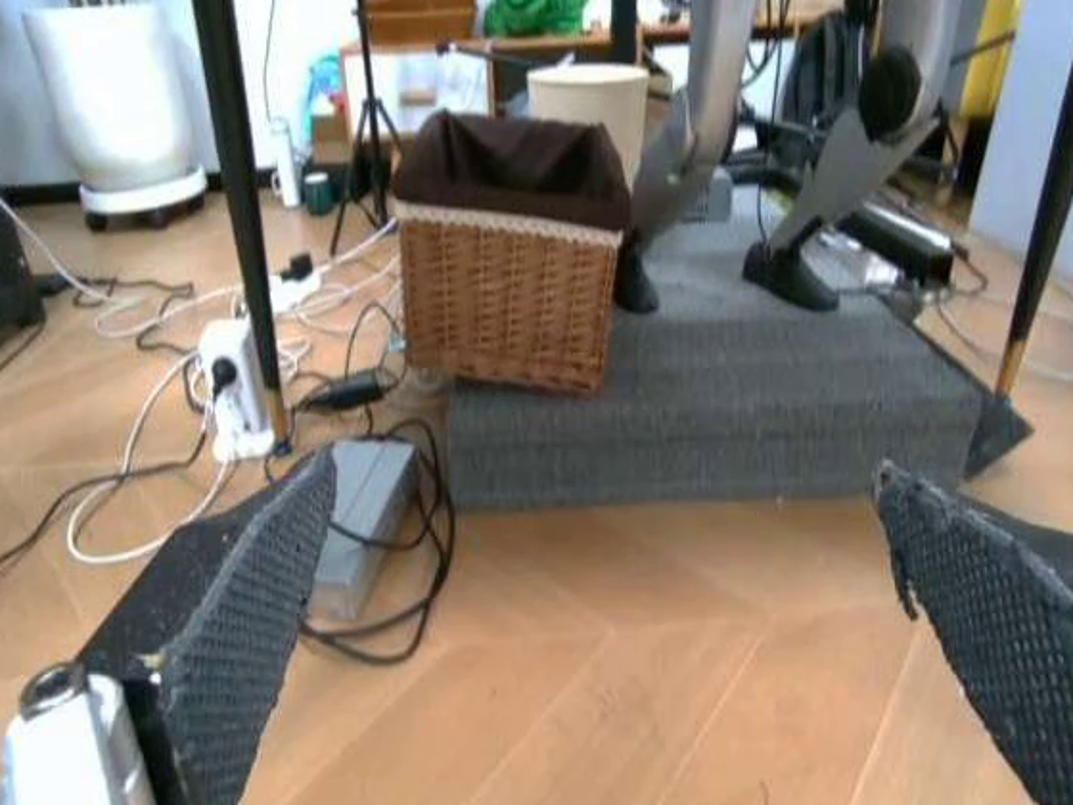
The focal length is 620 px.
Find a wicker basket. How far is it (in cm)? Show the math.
Position in the image: (506, 292)
Edges: (402, 285), (607, 312)
Apparent size = sqrt((607 - 402)**2 + (312 - 285)**2) = 207 px
Real size ~ 28.6 cm
Depth = focal length * real size / apparent size = 620 * 28.6 / 207 = 85.7 cm
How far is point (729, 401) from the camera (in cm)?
88.8
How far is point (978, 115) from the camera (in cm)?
184.3
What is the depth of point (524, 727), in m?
0.654
